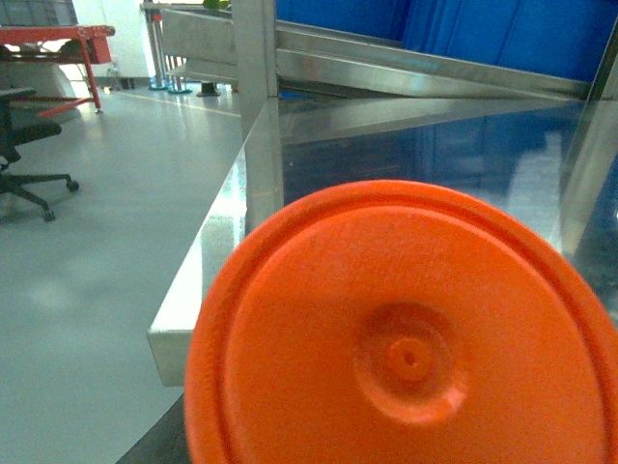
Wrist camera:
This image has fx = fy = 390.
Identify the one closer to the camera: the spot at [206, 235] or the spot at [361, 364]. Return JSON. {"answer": "spot at [361, 364]"}
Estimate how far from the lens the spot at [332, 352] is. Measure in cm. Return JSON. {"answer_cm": 6.9}
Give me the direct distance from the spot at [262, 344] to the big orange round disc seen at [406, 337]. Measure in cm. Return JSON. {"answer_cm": 2.6}
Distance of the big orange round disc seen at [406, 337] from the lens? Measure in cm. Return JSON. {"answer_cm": 7.1}
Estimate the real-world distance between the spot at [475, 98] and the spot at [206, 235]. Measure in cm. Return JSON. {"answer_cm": 61.4}
